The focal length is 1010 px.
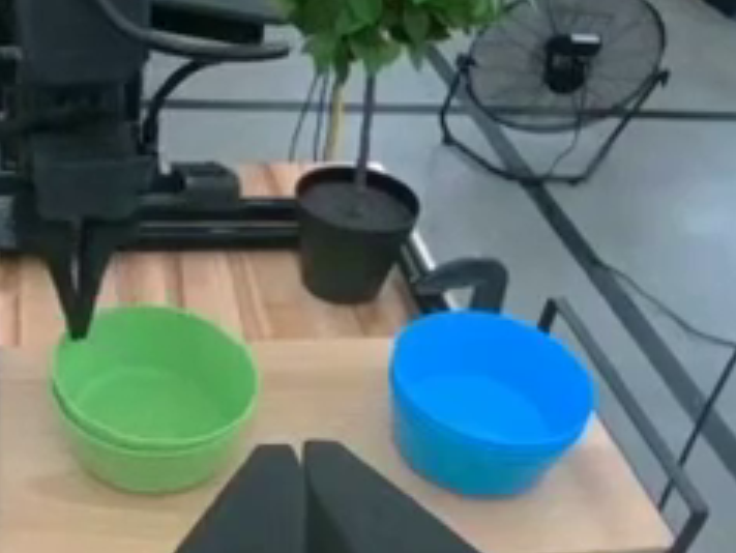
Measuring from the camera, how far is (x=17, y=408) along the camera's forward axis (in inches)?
23.21

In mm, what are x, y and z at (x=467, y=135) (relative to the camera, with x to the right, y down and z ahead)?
(288, -432, 3209)

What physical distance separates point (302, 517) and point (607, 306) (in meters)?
2.539

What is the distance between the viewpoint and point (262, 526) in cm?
8.1

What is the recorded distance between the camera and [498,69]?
3000mm

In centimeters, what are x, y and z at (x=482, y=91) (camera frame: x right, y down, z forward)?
(31.4, -53.0, 301.7)

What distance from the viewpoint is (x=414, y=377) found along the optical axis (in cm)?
63.2

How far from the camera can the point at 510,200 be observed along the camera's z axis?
2.916 metres

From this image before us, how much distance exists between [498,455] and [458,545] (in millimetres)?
506

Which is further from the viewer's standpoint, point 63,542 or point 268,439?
point 268,439

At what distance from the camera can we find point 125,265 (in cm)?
97.6

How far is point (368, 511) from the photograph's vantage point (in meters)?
0.087

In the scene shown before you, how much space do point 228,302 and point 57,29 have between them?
53.6 centimetres

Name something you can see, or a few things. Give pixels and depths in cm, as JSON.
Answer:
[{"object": "stand", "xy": [308, 393], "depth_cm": 65.7}]

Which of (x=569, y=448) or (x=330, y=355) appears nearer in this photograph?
(x=569, y=448)

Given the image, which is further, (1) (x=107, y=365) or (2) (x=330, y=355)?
(2) (x=330, y=355)

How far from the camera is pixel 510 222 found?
111.01 inches

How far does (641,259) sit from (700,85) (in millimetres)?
1287
